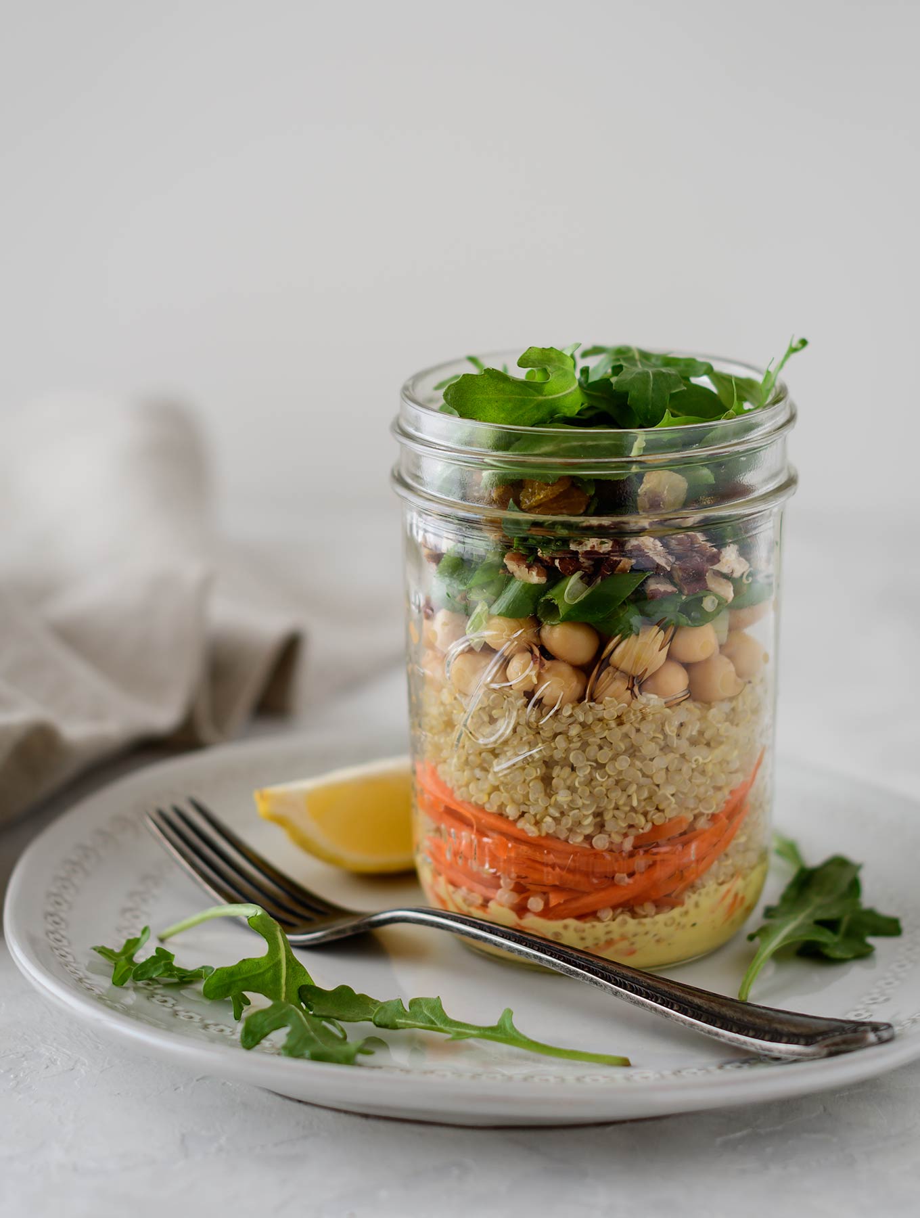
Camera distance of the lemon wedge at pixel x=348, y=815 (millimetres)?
482 mm
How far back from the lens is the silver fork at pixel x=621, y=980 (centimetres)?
39.5 cm
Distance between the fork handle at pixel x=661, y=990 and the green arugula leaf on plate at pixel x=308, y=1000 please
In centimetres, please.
7.3 cm
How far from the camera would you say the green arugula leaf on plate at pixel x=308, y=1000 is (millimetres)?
403 mm
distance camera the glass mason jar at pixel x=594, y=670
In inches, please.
15.7 in
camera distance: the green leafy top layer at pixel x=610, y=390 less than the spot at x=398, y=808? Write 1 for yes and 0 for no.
1
